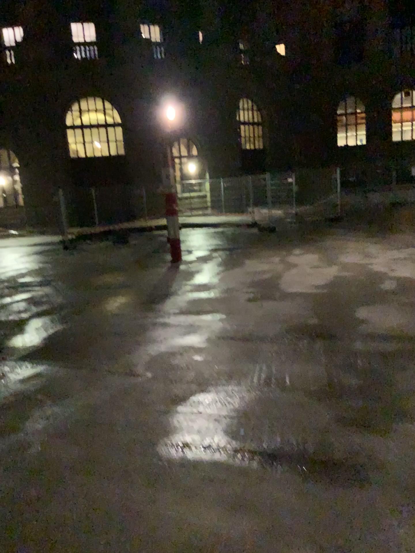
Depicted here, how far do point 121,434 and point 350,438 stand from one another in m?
1.32

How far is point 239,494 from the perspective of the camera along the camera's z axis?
2123mm

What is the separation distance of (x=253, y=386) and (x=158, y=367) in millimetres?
890

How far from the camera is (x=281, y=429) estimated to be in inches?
106

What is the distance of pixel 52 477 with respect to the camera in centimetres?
237

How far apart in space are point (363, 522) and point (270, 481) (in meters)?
0.46

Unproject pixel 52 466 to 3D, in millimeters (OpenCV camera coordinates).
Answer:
(-830, 1053, 2473)

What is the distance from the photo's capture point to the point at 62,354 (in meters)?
4.33

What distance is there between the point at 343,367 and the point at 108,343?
2.27 m

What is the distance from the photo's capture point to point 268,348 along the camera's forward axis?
163 inches

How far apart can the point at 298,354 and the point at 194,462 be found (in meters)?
1.76

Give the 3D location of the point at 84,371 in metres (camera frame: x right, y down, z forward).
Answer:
(-1.02, 0.84, 3.83)

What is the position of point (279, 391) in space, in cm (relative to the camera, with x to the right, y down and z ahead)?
(51, 84, 322)

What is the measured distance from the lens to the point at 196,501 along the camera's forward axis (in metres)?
2.10

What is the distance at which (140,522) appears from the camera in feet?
6.50

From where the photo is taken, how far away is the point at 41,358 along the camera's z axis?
4246 millimetres

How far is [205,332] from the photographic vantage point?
4703mm

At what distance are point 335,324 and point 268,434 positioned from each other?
2.26 metres
